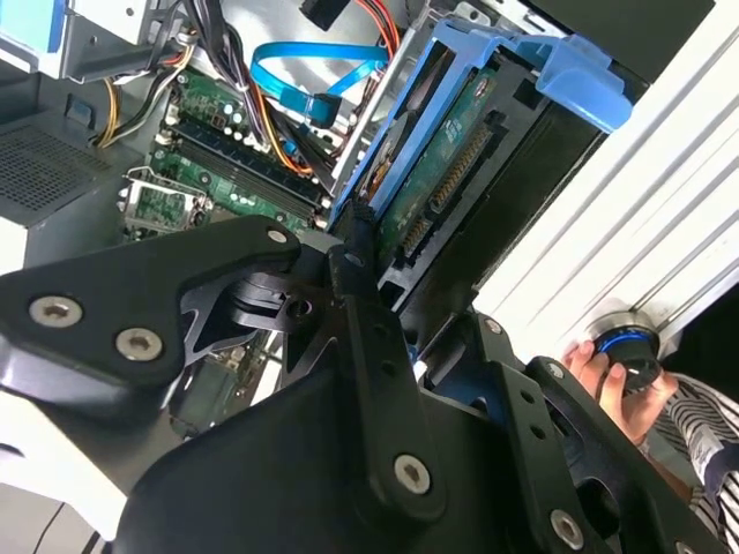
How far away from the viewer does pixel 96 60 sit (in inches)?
10.17

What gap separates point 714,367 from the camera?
2.268 ft

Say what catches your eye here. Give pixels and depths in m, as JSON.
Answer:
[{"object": "disk", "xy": [461, 161], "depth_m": 0.112}, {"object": "round blue knob", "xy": [624, 347], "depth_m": 0.444}]

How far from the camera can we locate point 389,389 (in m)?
0.076

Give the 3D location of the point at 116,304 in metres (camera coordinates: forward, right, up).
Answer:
(0.070, -0.039, -0.005)

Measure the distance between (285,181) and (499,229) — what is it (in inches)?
11.61

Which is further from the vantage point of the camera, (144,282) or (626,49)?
(626,49)

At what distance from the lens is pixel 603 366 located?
1.471 ft

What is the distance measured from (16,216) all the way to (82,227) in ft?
0.230

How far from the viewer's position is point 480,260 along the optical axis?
0.394 ft

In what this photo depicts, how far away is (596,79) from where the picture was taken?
9.2 centimetres

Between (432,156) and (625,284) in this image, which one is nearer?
(432,156)

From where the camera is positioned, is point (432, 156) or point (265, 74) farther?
point (265, 74)

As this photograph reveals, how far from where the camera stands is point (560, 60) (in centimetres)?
9.3

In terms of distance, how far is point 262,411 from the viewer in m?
0.071

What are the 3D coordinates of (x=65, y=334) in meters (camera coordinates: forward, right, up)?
(0.062, -0.041, -0.008)
